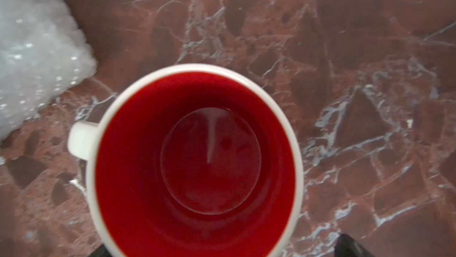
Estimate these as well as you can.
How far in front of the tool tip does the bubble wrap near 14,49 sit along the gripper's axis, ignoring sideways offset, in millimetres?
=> 42
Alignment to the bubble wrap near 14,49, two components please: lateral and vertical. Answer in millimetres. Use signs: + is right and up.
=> (-105, 73)
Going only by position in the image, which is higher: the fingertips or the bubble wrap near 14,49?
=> the bubble wrap near 14,49
